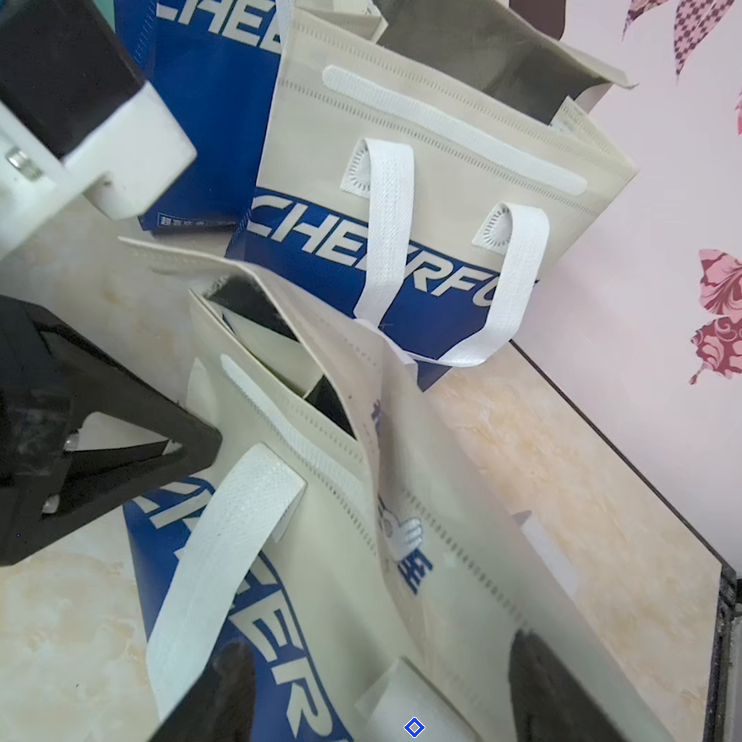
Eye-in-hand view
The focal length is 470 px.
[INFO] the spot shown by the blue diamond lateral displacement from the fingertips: Right: 0.008 metres
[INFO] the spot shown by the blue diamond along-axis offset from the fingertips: 0.010 metres
